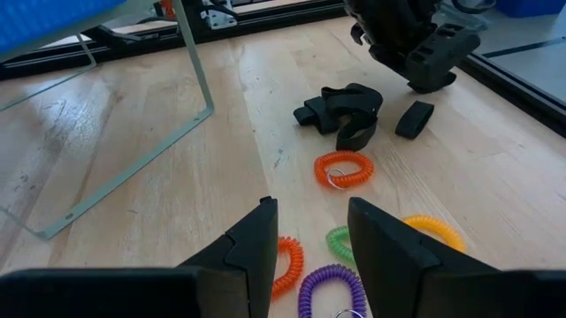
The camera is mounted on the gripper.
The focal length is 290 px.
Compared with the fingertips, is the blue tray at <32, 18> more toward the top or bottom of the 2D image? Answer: The blue tray at <32, 18> is closer to the top edge than the fingertips.
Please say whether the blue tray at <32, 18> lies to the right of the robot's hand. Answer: nope
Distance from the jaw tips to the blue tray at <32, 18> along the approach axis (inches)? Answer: About 4.3 inches along the axis.
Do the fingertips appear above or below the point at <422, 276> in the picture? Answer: In the picture, the fingertips are above the point at <422, 276>.
